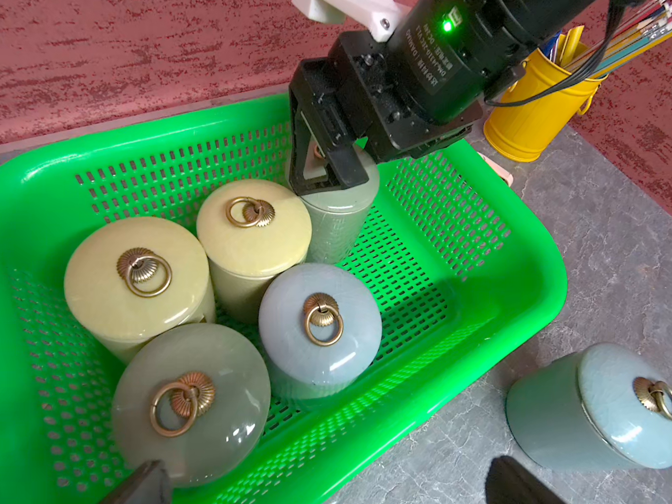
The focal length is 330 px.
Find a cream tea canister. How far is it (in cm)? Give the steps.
Pixel: (252, 243)
Edge pixels: (200, 206), (283, 271)
Size in the image = √((283 - 200)² + (271 - 206)²) = 105 px
Real size ≈ 7.4 cm
Depth = focal length × real size / size in the image = 330 × 7.4 / 105 = 23.3 cm
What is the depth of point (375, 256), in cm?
35.7
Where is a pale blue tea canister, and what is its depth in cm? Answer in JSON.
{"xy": [293, 350], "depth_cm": 20.1}
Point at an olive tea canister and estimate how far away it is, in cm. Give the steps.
Pixel: (216, 361)
Edge pixels: (123, 374), (261, 432)
Size in the image = √((261 - 123)² + (432 - 374)²) = 150 px
Real size ≈ 7.9 cm
Depth = focal length × real size / size in the image = 330 × 7.9 / 150 = 17.4 cm
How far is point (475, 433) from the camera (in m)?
0.29
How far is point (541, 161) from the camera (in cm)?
49.2
